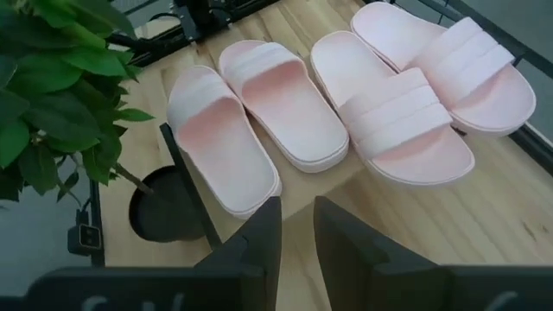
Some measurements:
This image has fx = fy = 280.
Suppose the pale pink slide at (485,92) gets bumped leftward in the photo. Does that move it toward the centre?
a: yes
b: no
a: yes

Which vertical rule-of-thirds line is the pale pink slide farther from: left or right?
a: right
b: left
b: left

